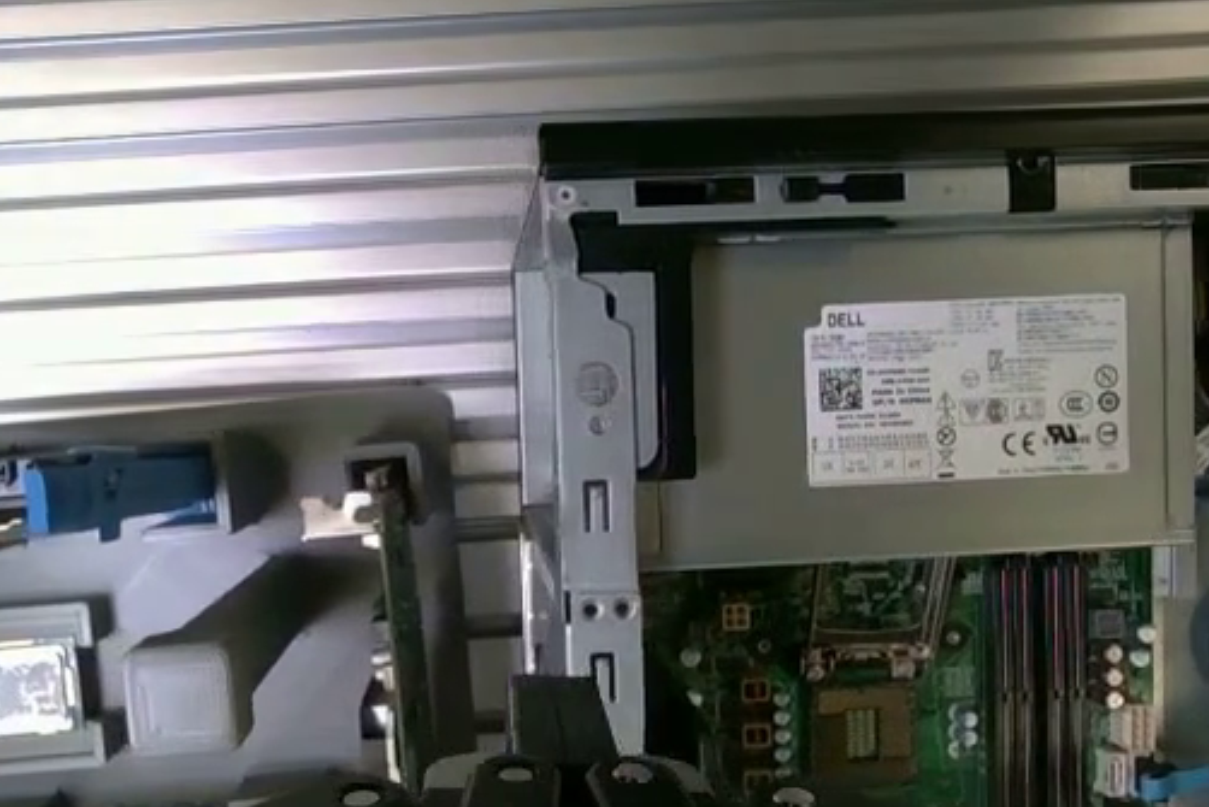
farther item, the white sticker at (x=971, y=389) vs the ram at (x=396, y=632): the ram
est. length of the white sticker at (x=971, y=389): 3.0 inches
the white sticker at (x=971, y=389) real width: 1.7 inches
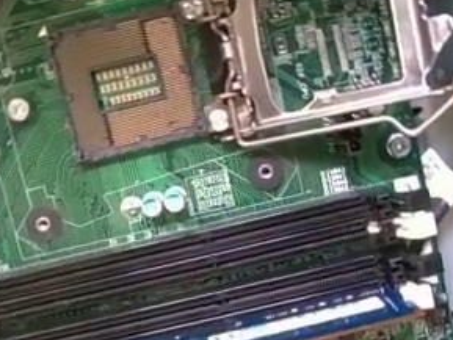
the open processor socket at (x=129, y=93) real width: 1.5 inches
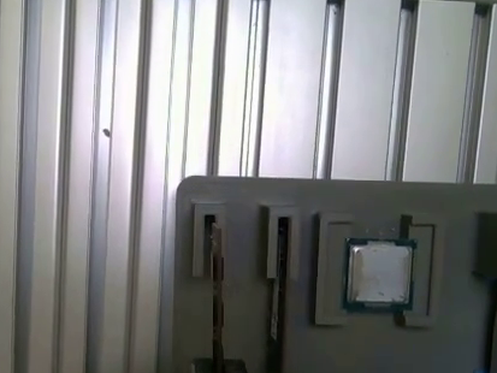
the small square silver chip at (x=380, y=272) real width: 1.4 inches
